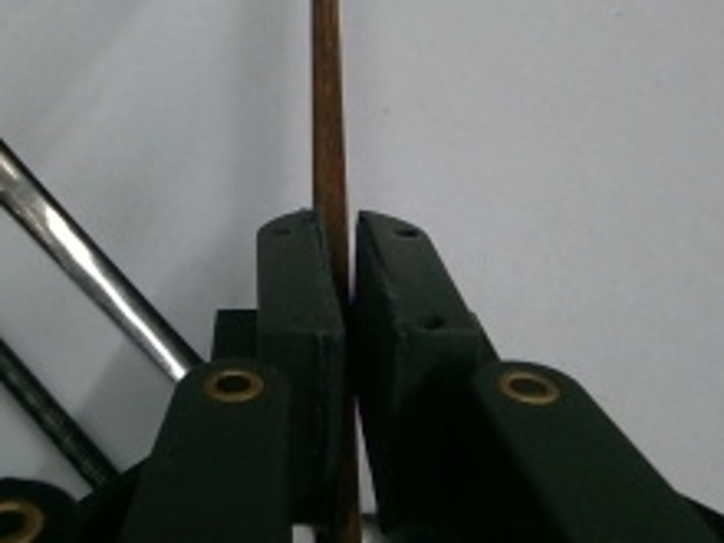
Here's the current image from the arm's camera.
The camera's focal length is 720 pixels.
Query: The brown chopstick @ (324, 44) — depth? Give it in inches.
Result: The camera is 5.1 in from the brown chopstick @ (324, 44).
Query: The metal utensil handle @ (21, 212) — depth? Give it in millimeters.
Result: Roughly 132 mm.
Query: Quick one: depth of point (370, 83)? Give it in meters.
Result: Depth: 0.163 m.
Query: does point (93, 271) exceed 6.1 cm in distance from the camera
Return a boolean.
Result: true
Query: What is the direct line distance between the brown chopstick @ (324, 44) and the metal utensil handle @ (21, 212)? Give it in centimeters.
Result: My estimate is 6.6 cm.
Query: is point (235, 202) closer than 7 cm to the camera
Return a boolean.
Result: false
